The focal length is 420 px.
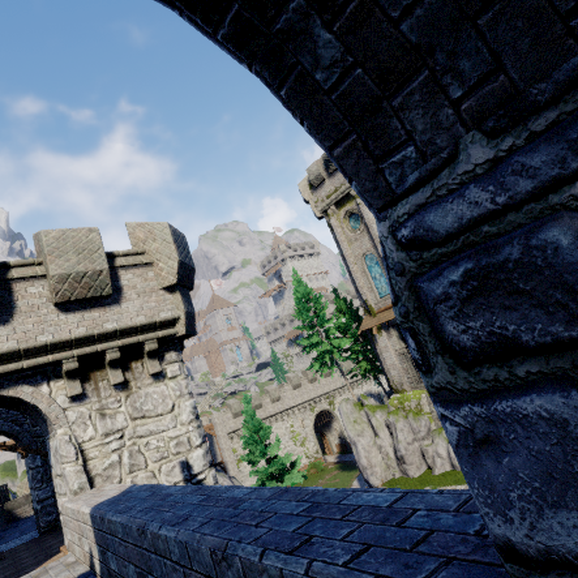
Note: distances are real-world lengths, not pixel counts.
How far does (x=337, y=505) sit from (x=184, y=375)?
9096 mm

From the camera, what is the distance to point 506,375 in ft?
4.79

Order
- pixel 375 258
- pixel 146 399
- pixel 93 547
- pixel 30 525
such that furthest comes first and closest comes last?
pixel 375 258 → pixel 30 525 → pixel 146 399 → pixel 93 547

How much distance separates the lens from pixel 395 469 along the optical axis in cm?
3218

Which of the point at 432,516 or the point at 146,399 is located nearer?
the point at 432,516

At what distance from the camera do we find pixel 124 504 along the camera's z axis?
18.9ft

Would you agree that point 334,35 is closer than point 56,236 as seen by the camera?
Yes

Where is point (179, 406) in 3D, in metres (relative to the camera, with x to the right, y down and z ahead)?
(-2.94, 3.08, 10.93)

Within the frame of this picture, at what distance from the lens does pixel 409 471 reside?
3089 cm

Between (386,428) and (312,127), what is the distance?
115 ft

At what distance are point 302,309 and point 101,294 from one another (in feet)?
98.7

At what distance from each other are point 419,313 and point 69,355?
970 centimetres

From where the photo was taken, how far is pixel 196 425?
11047mm

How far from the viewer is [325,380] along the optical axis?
61.6 meters

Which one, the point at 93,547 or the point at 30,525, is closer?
the point at 93,547

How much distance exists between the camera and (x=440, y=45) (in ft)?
4.52

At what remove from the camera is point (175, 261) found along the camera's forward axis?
11.3 meters

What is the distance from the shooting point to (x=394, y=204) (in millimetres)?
1679

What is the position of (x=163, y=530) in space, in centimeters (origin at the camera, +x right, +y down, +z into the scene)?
(-117, 222, 385)

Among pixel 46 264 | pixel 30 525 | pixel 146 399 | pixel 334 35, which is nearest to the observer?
pixel 334 35

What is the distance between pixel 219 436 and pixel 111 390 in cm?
4237

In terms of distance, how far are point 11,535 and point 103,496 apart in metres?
14.9

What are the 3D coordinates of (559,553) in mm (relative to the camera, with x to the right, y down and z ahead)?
(844, 833, 1433)
